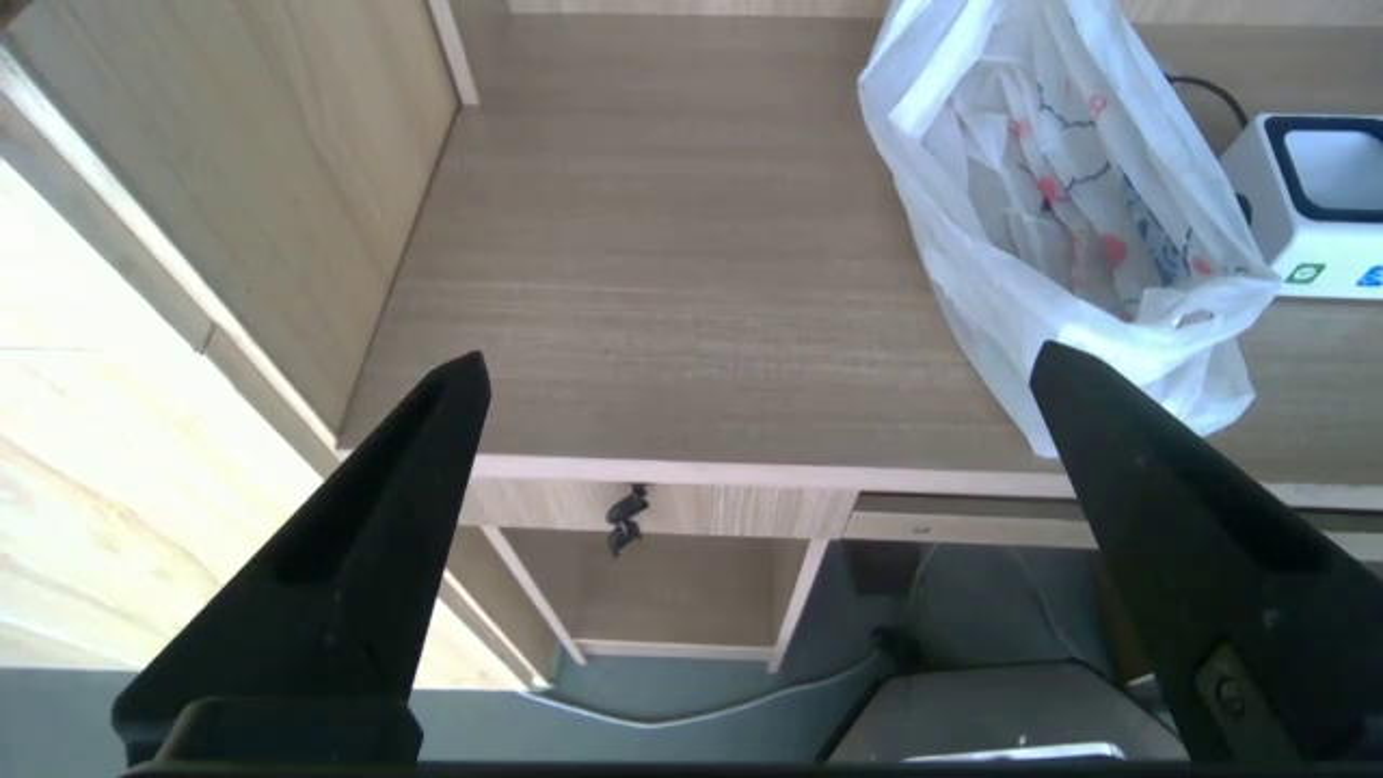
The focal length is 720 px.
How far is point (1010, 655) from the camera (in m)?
1.042
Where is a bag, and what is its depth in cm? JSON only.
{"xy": [1083, 236], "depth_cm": 50.1}
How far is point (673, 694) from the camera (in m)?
1.026
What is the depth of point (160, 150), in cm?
27.9
